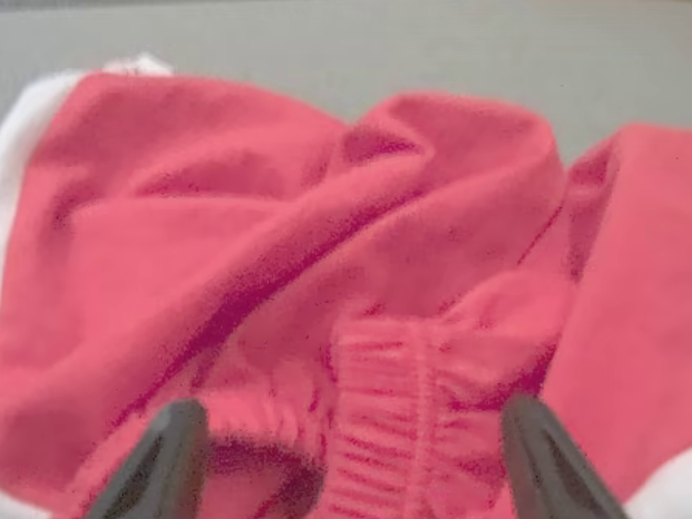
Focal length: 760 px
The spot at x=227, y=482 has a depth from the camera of 13.5 cm.
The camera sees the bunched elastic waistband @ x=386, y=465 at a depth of 12.2 cm.
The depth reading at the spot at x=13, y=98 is 26.9 cm.
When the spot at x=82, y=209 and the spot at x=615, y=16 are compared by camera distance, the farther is the spot at x=615, y=16.
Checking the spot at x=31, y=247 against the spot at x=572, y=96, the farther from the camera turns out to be the spot at x=572, y=96.
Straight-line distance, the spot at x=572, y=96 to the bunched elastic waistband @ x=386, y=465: 26.2 cm.
